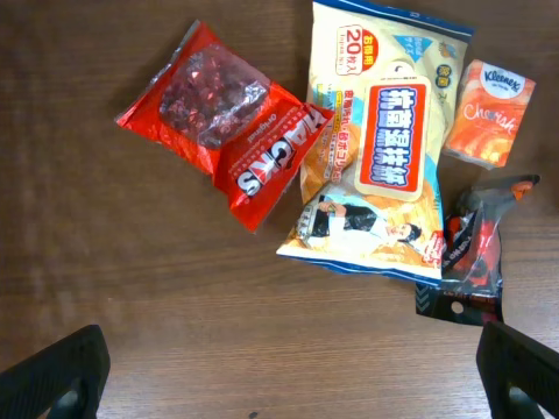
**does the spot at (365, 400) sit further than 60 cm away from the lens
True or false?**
False

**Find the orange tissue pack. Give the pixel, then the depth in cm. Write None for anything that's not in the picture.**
(488, 109), 29 cm

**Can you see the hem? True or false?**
False

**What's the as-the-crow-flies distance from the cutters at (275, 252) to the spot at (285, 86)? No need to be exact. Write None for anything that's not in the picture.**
None

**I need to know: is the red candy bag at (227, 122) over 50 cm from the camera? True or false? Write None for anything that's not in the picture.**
False

